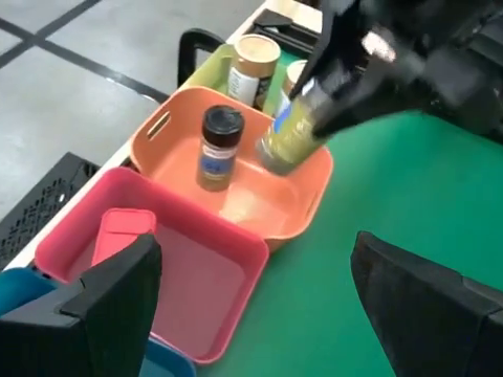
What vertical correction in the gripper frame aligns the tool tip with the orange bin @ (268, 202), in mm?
Down by 105 millimetres
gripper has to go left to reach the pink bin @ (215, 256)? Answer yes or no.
Yes
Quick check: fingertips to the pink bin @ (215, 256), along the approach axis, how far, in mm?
About 240 millimetres
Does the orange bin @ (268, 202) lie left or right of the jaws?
Right
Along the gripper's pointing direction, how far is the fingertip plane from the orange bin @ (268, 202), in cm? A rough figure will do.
About 31 centimetres
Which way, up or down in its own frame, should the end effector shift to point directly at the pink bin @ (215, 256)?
Down
